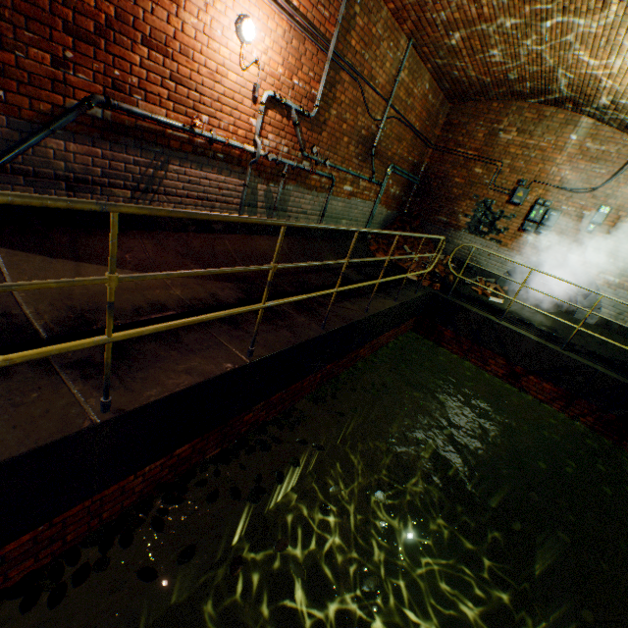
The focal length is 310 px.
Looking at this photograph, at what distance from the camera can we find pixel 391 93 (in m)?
6.46

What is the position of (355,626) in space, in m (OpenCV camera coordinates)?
(0.74, 5.56, 5.58)

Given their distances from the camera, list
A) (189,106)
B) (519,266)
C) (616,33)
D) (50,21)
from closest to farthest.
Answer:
(50,21)
(189,106)
(616,33)
(519,266)

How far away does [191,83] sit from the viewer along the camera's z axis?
3.55 meters

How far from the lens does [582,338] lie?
7414mm

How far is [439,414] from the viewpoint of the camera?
8.26 meters

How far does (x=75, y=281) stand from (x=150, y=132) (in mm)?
2767

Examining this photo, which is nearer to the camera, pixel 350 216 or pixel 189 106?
pixel 189 106

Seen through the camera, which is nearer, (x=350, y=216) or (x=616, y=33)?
(x=616, y=33)

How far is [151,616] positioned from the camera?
13.7 feet

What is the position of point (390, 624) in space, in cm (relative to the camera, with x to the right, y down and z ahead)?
(139, 568, 575)

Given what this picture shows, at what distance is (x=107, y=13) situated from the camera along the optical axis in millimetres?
2762

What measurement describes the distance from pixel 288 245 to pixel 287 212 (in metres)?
0.64

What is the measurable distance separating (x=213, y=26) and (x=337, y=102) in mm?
2561

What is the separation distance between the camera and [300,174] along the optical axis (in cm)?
560

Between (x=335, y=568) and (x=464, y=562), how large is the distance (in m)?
3.04

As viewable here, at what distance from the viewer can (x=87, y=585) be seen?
2740 mm

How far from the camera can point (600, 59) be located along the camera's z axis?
5.14 m

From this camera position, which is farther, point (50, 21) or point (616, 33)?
point (616, 33)

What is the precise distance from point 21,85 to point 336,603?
328 inches

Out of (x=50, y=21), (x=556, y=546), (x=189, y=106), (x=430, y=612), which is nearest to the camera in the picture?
(x=50, y=21)

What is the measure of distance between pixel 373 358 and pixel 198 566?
4380 millimetres

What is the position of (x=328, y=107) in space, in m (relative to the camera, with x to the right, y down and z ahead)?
(0.24, -3.52, 5.34)
